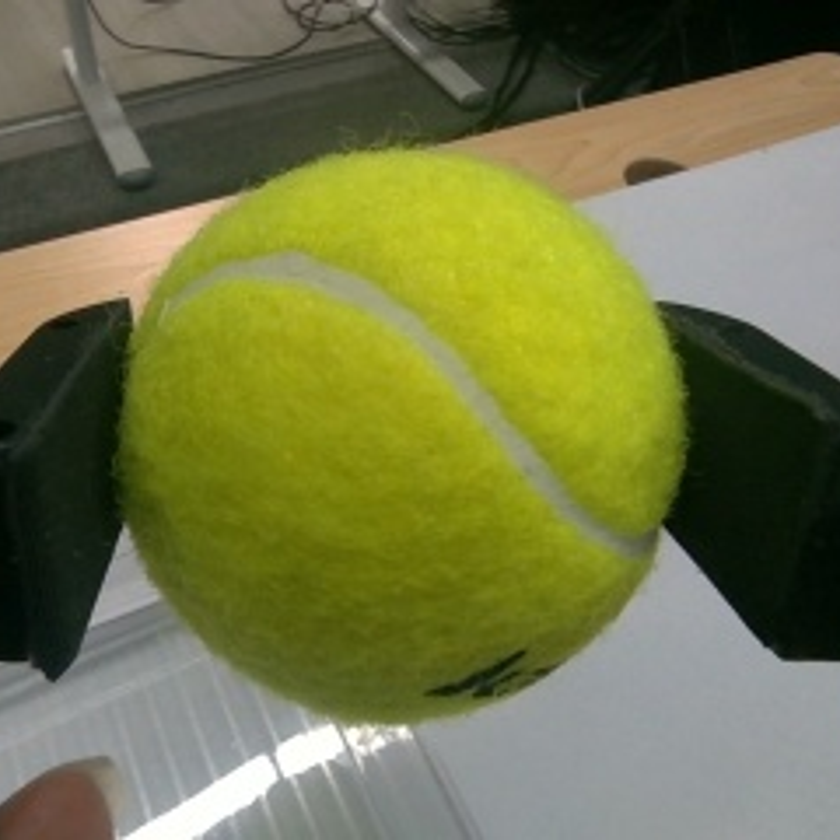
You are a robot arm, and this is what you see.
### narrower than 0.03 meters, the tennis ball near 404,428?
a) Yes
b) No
b

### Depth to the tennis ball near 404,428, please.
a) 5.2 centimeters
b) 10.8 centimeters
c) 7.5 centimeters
c

